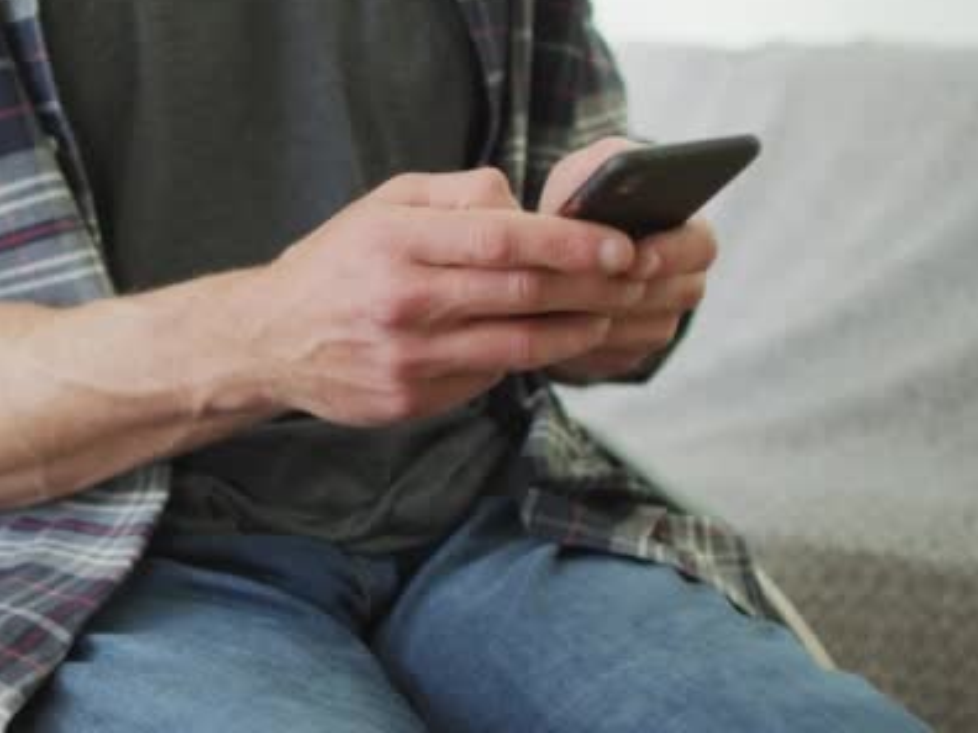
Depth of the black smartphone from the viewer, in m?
1.13
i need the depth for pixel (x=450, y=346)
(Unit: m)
1.15
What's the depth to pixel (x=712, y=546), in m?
1.37
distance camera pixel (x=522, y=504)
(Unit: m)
1.36
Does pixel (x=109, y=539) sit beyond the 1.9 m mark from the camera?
No
